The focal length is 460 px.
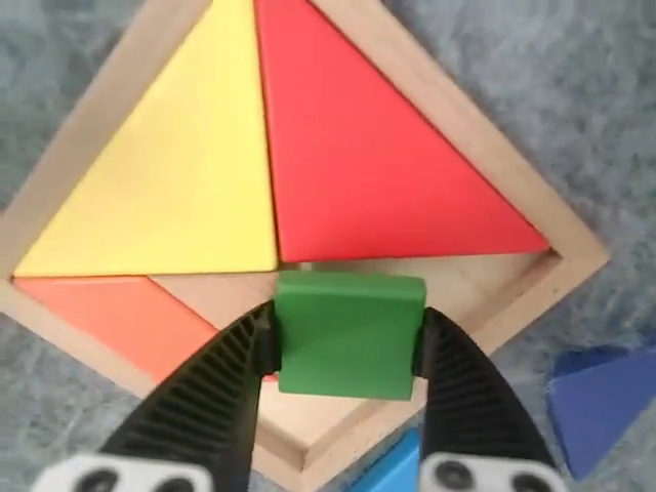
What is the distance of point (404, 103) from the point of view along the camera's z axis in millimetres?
106

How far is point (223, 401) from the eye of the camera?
0.296 feet

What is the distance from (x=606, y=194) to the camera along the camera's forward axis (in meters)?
0.123

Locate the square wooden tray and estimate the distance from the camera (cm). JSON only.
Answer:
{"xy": [505, 299], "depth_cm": 13.1}

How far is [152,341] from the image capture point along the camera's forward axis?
0.427ft

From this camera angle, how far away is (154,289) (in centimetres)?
12.4

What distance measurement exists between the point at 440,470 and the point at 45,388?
13.2 centimetres

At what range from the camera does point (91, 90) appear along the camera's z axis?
0.345 feet

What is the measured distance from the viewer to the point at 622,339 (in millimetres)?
139

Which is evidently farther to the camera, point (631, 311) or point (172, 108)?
point (631, 311)

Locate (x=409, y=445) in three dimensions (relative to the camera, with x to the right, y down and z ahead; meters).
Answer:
(0.023, 0.065, 0.152)

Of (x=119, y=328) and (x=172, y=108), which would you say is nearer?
(x=172, y=108)

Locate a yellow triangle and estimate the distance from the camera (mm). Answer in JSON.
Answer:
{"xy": [174, 194], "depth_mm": 114}

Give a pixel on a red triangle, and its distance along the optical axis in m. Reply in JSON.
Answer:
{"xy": [369, 163], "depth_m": 0.111}

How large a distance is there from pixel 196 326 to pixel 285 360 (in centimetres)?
2.8

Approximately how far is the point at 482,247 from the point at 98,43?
10.6 centimetres

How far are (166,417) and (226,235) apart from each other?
0.048 m

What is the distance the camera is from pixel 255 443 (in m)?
0.145

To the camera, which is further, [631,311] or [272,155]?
[631,311]

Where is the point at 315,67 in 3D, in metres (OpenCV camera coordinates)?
(-0.005, -0.040, 0.103)
